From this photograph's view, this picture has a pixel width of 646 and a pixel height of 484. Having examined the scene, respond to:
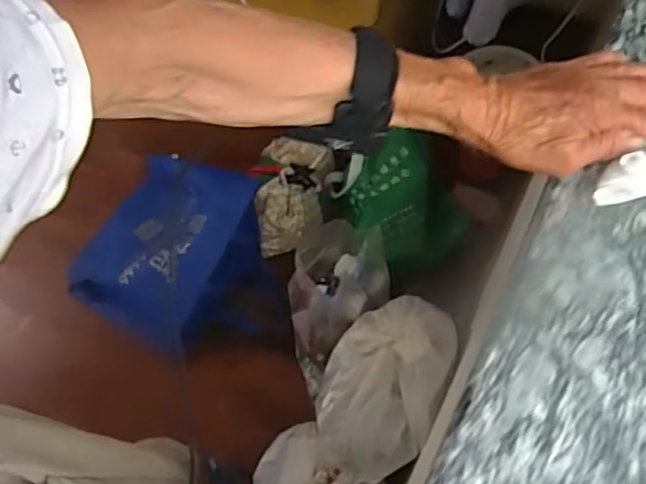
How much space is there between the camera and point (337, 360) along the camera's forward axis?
1.072 m

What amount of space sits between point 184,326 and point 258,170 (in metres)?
0.352

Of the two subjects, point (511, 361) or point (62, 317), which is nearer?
point (511, 361)

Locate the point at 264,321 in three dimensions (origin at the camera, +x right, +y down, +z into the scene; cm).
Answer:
(-11.2, 15.7, 124.1)

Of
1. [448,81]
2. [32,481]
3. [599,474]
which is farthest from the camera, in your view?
[32,481]

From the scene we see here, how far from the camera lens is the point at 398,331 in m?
1.013

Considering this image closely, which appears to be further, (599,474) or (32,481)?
(32,481)

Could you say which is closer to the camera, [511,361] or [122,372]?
[511,361]

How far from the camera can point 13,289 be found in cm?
129.1

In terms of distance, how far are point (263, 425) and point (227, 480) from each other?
20.5 centimetres

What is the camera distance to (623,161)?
1.270ft

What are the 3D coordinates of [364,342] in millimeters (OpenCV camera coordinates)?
(69, 167, 1038)

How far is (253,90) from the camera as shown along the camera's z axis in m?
0.347

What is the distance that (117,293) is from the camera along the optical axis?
4.168 feet

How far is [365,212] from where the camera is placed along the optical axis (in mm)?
1243

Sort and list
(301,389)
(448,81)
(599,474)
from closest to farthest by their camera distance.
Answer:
(599,474) → (448,81) → (301,389)

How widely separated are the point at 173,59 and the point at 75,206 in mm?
990

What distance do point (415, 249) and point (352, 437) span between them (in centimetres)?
41.8

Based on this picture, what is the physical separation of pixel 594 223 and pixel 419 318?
67.5 centimetres

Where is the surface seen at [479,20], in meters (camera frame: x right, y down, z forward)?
(0.209, -0.295, 0.839)

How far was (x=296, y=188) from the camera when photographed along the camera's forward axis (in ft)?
4.213

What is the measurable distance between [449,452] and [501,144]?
0.188m

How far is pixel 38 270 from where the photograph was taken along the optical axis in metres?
1.279
